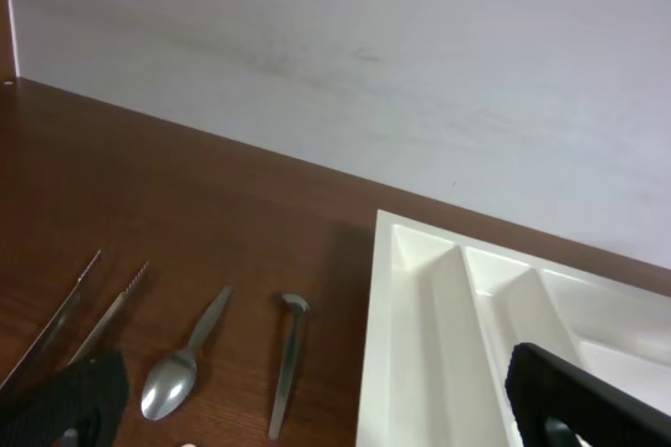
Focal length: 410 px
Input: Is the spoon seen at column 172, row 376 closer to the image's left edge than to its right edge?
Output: yes
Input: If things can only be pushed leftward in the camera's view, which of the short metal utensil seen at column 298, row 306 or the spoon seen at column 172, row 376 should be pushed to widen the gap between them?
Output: the spoon
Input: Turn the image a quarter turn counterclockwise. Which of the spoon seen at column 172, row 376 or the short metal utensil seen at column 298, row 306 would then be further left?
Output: the short metal utensil
